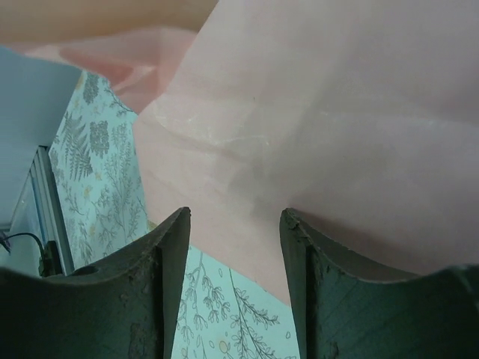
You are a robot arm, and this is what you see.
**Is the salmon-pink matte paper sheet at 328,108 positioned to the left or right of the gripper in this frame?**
Right

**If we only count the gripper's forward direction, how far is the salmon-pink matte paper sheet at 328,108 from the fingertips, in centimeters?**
About 5.2 cm

